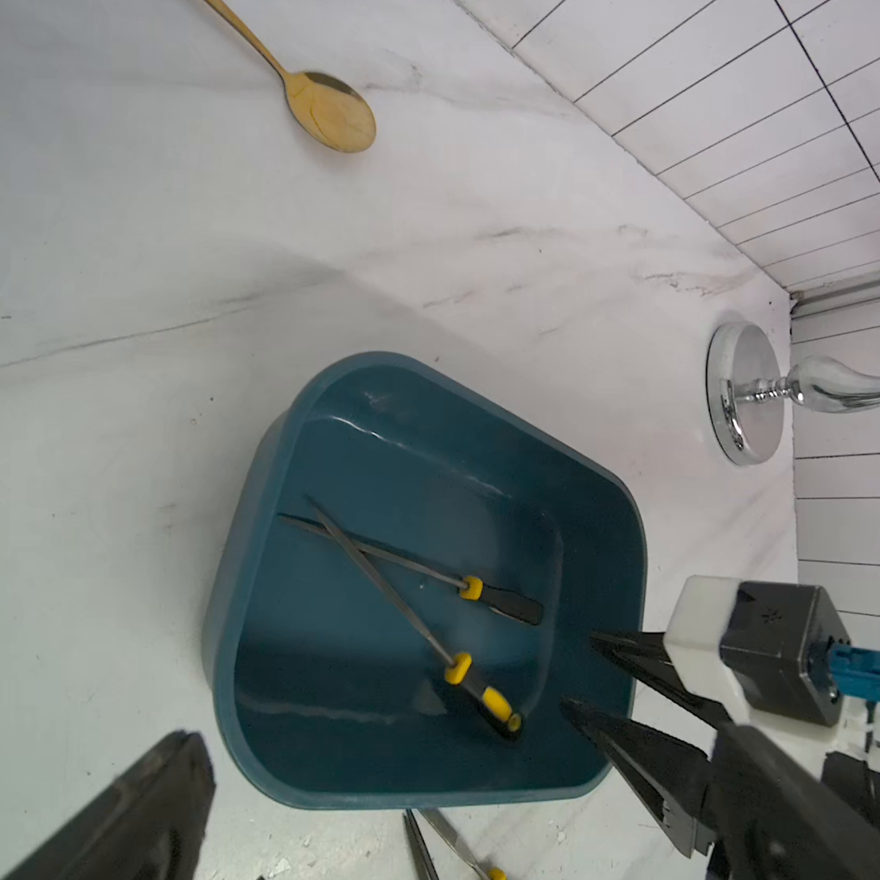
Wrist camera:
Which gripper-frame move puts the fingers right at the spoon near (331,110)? 0.059 m to the left, 0.108 m up, 0.267 m forward
